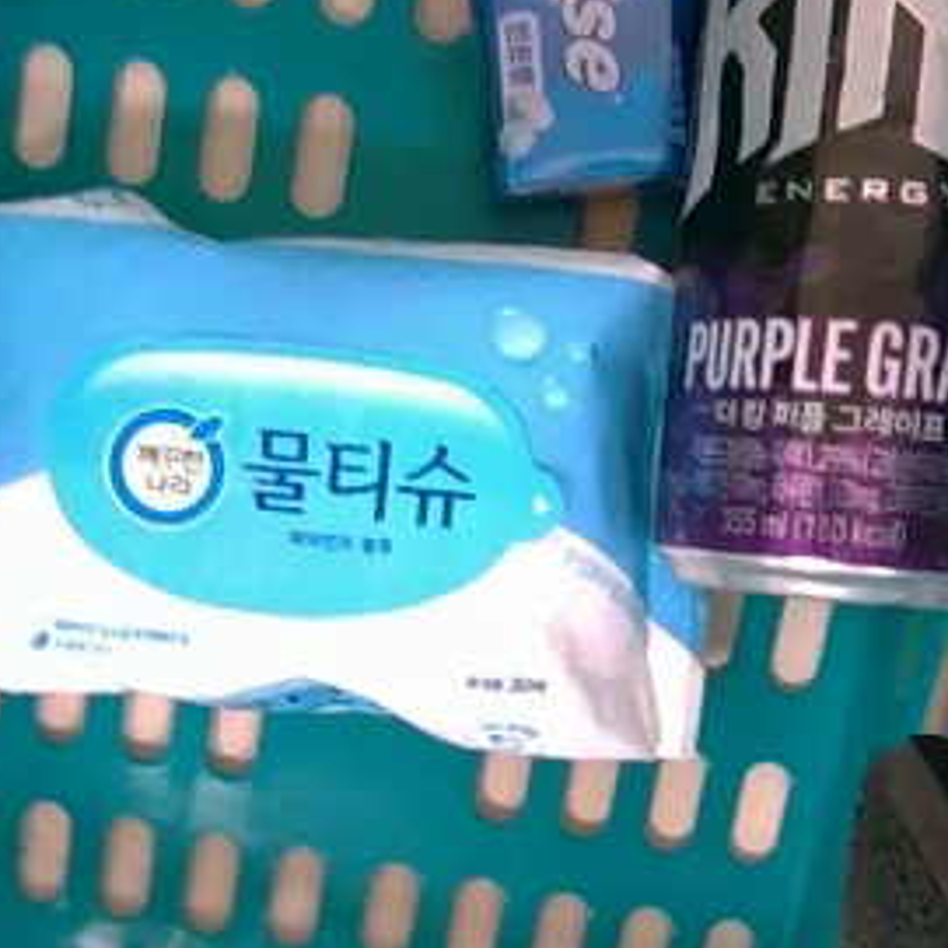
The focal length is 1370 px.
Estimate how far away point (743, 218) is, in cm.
20.9
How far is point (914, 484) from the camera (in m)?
0.203
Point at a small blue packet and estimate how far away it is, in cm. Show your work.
Position in the image: (578, 15)
Endpoints: (477, 19), (683, 19)
Size in the image = 683 - 477 = 206 px
Real size: about 3.4 cm
Depth = focal length * real size / size in the image = 1370 * 3.4 / 206 = 22.6 cm
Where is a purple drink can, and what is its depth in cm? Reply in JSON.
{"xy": [862, 260], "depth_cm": 20.0}
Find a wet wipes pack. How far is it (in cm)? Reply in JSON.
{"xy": [292, 487], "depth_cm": 22.4}
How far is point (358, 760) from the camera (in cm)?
27.9
